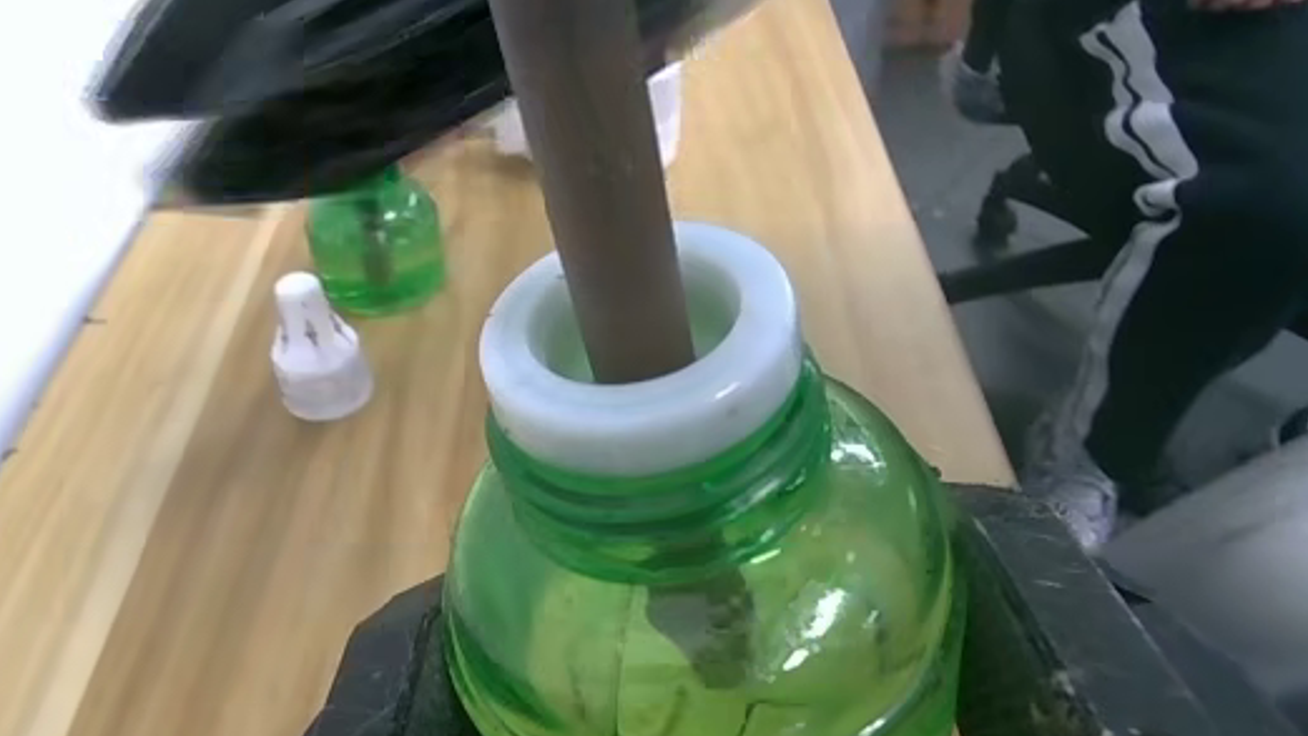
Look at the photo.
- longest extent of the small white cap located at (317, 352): 0.047 metres
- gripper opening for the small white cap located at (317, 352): 0.026 metres
